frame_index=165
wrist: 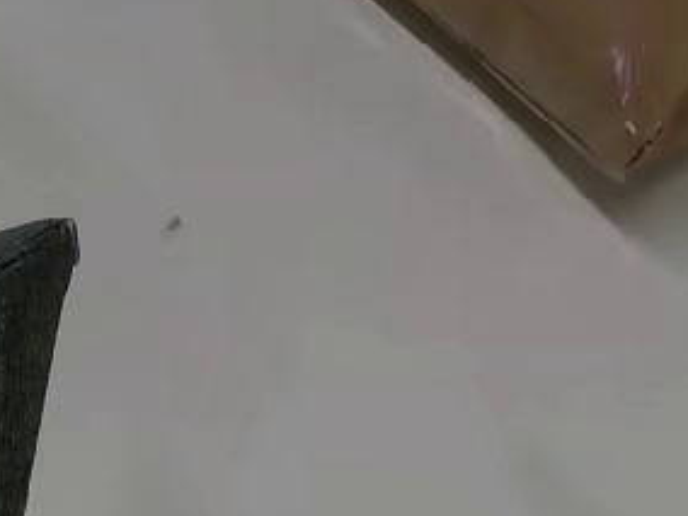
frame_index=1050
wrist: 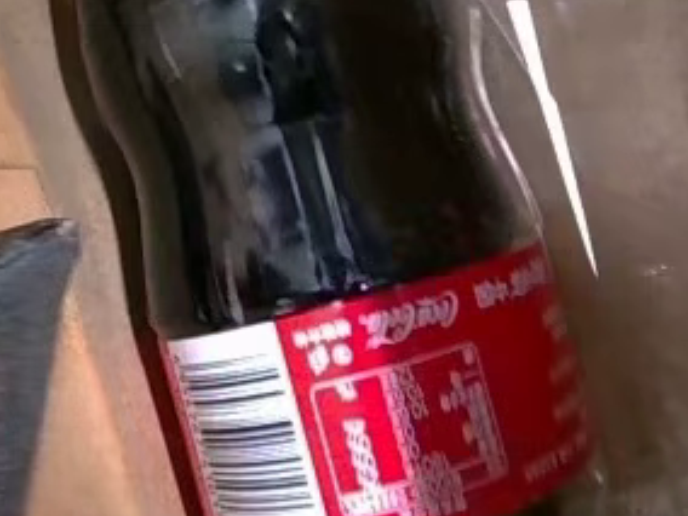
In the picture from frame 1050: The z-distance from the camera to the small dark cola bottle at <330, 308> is 12 centimeters.
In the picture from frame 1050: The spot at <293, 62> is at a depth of 12 centimeters.
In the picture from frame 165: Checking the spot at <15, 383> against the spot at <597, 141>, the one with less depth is the spot at <15, 383>.
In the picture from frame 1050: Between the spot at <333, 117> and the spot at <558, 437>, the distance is 5 centimeters.
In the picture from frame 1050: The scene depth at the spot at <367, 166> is 12 centimeters.
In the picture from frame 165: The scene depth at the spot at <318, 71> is 26 centimeters.
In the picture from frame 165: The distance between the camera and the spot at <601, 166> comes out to 23 centimeters.
